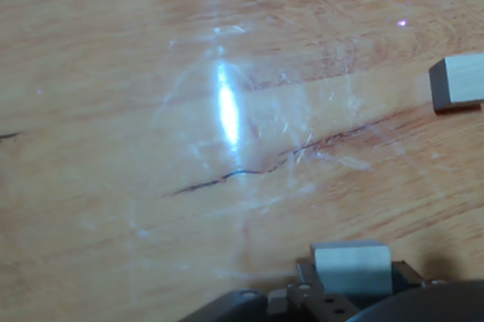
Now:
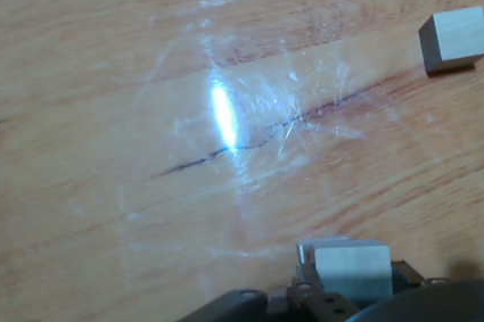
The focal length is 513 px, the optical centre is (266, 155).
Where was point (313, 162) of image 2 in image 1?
[321, 190]
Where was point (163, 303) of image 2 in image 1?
[168, 319]
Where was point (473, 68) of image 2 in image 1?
[479, 108]
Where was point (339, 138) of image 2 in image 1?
[347, 168]
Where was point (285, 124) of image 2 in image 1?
[295, 152]
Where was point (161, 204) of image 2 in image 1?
[171, 222]
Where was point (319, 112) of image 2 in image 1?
[329, 141]
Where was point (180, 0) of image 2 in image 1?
[201, 25]
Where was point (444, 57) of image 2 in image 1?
[453, 99]
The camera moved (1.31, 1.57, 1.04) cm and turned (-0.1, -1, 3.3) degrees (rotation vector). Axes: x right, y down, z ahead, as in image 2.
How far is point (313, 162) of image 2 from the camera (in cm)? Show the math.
In image 1: (321, 190)
Lens distortion: small
Corrected for the turn = (321, 190) rotated by (0.1, 1, -3.3) degrees = (332, 186)
Disparity in y = 186 - 162 = 24 px
Pixels from centre = 186 - 155 = 31 px
Depth = (focal length * move down - pixels from centre * move ahead) / disparity = (513 * 1.57 - 31 * 1.04) / 24 = (805.41 - 32.24) / 24 = 773.17 / 24 = 32.2 cm
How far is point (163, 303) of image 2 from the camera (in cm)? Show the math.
In image 1: (168, 319)
Lens distortion: small
Corrected for the turn = (168, 319) rotated by (0.1, 1, -3.3) degrees = (187, 323)
Disparity in x = 187 - 163 = 24 px
Pixels from centre = 187 - 266 = -79 px
Depth = (focal length * move right - pixels from centre * move ahead) / disparity = (513 * 1.31 - (-79) * 1.04) / 24 = (672.03 - (-82.16)) / 24 = 754.19 / 24 = 31.4 cm
